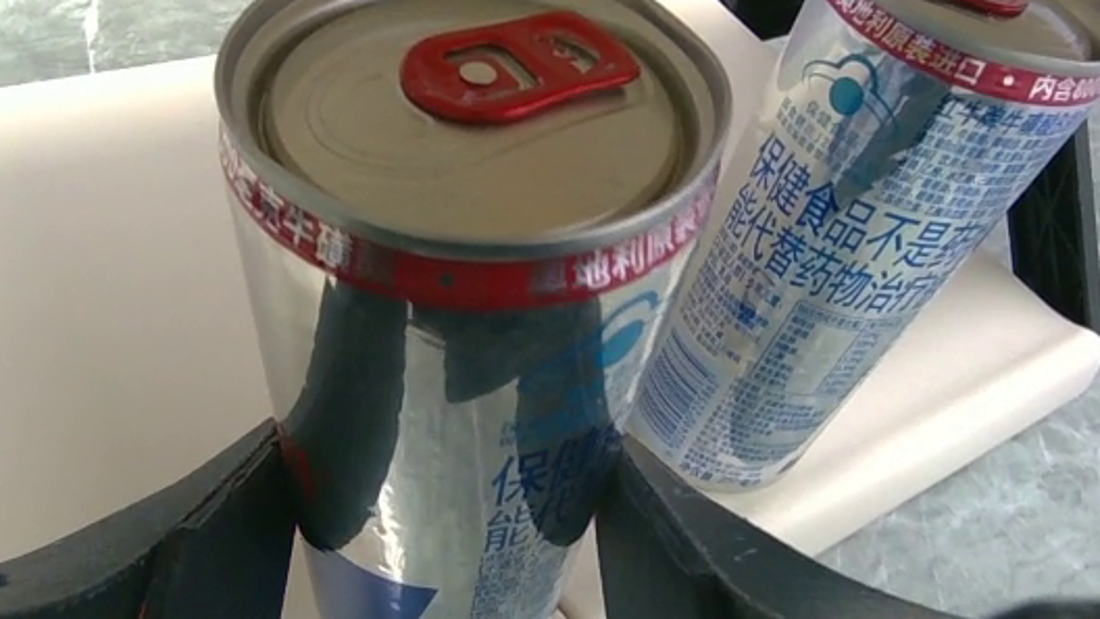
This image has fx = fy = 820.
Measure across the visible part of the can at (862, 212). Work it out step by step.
Actual span ≈ 4.9 cm
Edge pixels: (748, 133), (950, 274)
Span in the image = √((950 - 748)² + (274 - 133)²) = 246 px
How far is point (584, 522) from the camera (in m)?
0.12
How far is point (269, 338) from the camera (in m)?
0.09
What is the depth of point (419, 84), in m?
0.08
